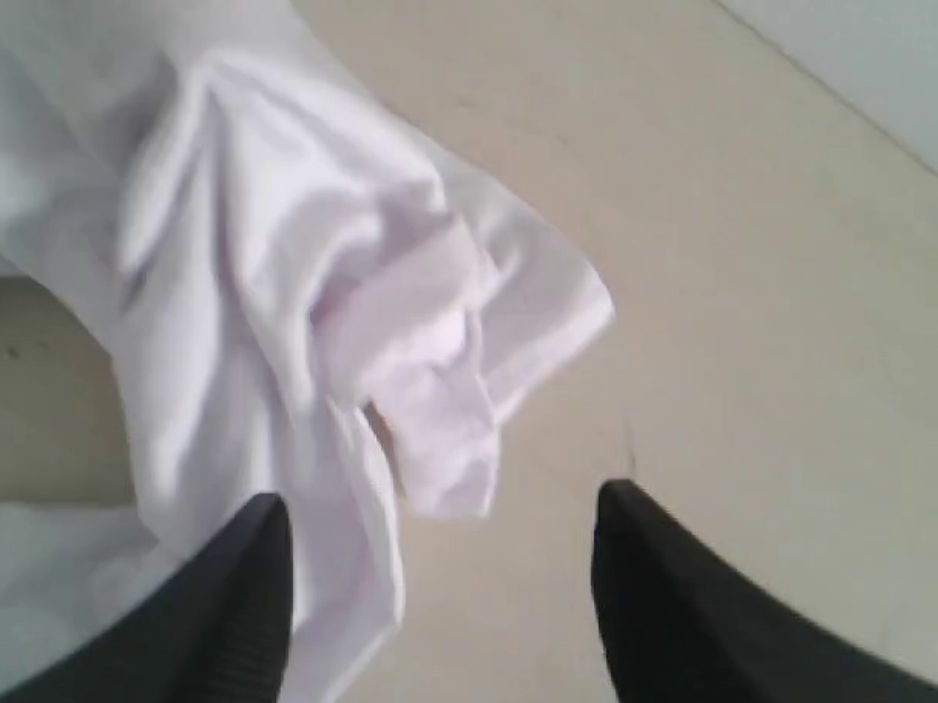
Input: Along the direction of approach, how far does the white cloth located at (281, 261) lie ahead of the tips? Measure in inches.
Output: 8.3 in.
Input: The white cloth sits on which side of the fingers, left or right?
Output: Left.
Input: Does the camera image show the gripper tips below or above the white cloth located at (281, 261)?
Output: Below.
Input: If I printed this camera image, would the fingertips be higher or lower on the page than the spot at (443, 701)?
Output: Higher.
